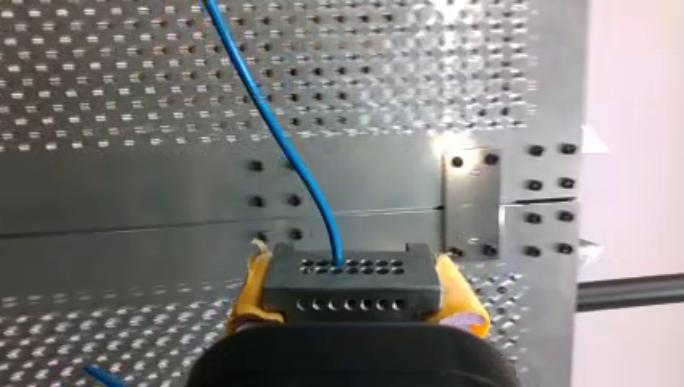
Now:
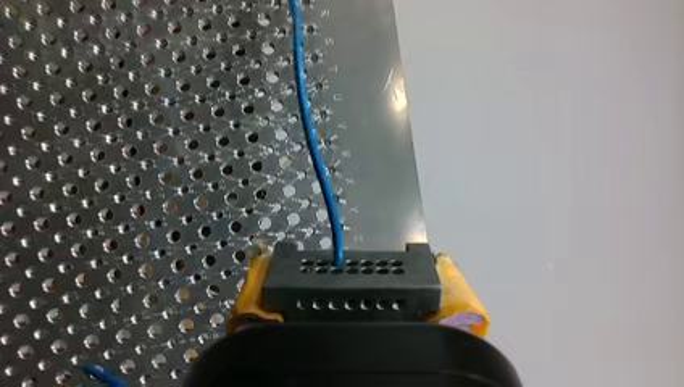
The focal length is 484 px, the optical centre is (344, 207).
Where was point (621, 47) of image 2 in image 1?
out of view
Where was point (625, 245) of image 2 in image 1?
out of view
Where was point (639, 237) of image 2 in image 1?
out of view
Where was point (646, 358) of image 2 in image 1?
out of view
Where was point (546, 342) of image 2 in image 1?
[655, 149]
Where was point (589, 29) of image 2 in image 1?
out of view
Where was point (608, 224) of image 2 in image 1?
out of view
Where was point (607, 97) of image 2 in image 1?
out of view
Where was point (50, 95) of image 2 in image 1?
out of view
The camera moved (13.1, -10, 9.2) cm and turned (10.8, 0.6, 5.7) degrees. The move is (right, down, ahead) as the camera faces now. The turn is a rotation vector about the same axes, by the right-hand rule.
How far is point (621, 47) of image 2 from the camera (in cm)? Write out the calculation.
In image 1: out of view, so can't triangulate
Estimated depth ~ 37.7 cm
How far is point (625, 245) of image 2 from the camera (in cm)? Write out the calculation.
In image 1: out of view, so can't triangulate
Estimated depth ~ 37.6 cm
